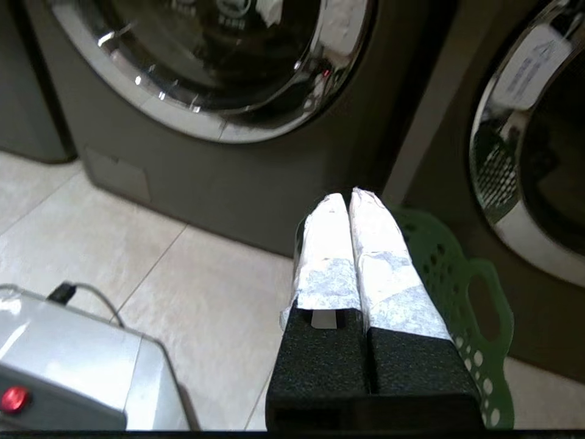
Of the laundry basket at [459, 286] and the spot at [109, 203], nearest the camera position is the laundry basket at [459, 286].
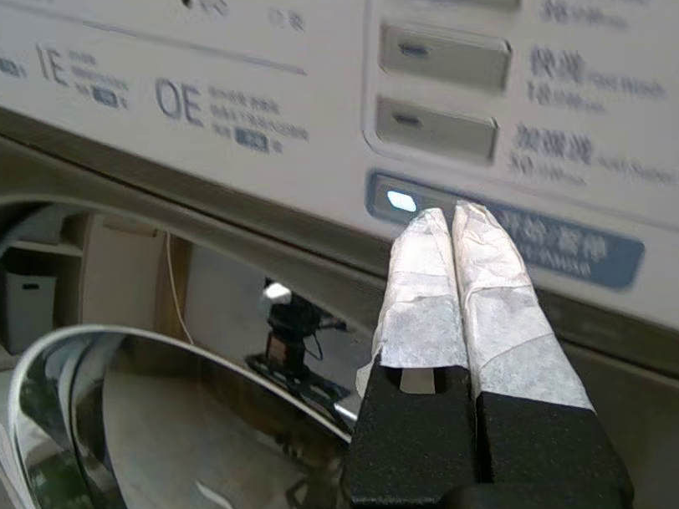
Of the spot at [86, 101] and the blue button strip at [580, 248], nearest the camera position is the blue button strip at [580, 248].
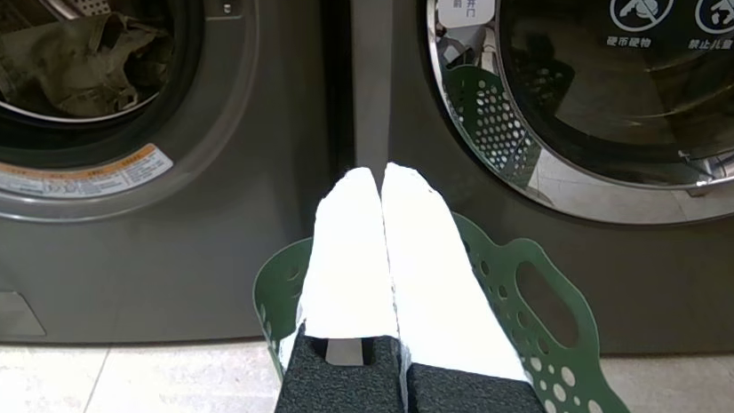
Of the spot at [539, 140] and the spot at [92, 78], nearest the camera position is the spot at [539, 140].
